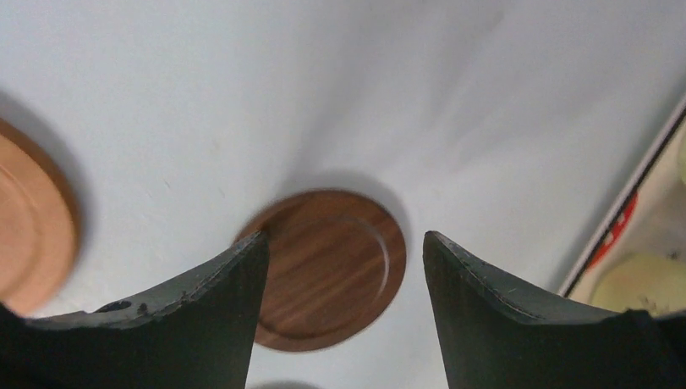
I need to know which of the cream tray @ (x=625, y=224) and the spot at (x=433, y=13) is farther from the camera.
The cream tray @ (x=625, y=224) is farther.

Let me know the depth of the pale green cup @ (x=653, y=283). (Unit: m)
Depth: 0.221m.

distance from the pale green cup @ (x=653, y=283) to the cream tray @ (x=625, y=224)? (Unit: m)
The distance is about 0.039m.

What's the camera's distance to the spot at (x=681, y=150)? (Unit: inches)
Maybe 8.7in.

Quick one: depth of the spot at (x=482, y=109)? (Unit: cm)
Approximately 17.1cm.

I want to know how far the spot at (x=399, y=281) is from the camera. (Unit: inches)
It's about 7.4in away.

